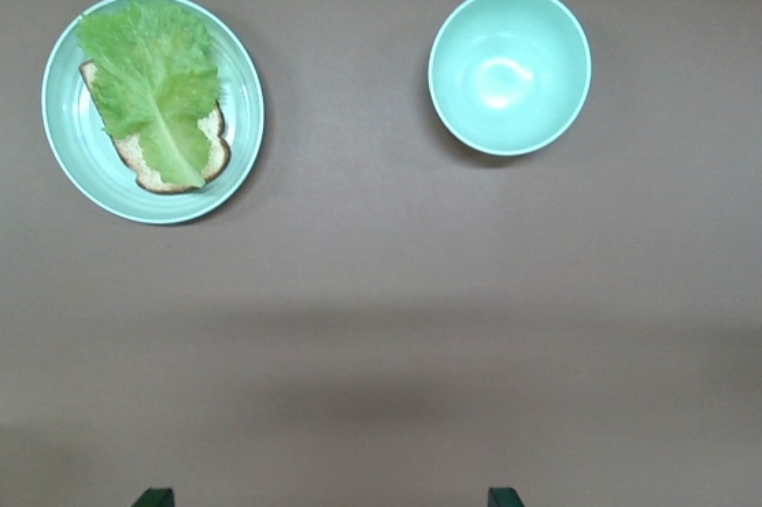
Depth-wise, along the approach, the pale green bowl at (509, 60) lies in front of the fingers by 33.4 cm.
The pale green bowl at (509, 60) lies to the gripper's right.
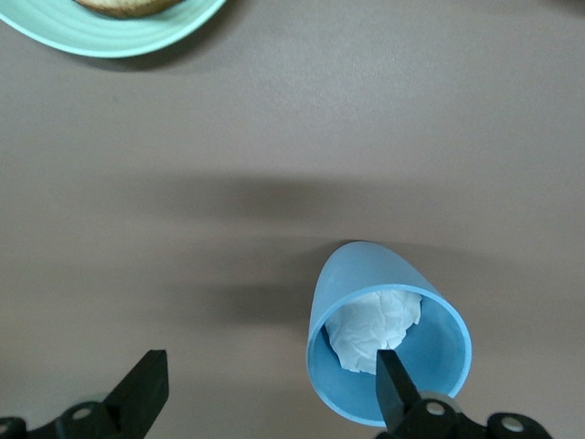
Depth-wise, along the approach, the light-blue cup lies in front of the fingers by 3.2 cm.
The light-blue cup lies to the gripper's right.
